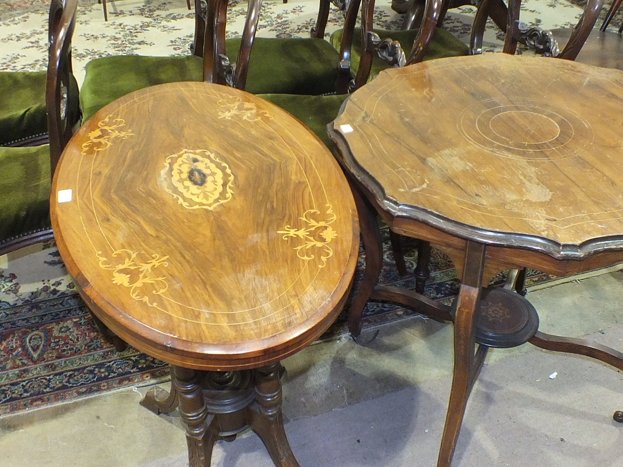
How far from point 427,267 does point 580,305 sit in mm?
511

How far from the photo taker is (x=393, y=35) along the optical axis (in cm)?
233

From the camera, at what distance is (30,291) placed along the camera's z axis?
1.96 m

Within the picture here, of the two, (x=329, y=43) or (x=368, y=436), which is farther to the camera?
(x=329, y=43)

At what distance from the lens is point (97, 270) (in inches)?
40.3

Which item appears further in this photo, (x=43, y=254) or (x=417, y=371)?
(x=43, y=254)

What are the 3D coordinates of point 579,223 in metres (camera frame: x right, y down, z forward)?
(0.47, -0.02, 1.09)

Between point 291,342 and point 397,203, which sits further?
point 397,203

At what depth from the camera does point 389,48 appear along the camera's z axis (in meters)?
1.79

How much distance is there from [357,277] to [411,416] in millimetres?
581

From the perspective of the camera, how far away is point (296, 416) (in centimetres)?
161

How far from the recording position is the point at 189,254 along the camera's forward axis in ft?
3.50

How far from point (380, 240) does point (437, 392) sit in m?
0.45

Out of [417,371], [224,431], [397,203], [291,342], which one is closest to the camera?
[291,342]

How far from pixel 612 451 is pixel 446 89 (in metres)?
0.99

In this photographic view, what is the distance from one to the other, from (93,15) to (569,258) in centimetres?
379

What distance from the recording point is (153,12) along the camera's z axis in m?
4.07

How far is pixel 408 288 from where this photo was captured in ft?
6.62

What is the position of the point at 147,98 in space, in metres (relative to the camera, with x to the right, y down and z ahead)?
(-0.42, -0.34, 1.58)

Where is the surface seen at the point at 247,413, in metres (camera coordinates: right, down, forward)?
(-0.15, 0.41, 1.41)

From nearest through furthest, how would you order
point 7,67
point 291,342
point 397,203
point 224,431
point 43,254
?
point 291,342 < point 397,203 < point 224,431 < point 43,254 < point 7,67

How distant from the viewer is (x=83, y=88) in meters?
2.11

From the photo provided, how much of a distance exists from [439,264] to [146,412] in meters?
1.07
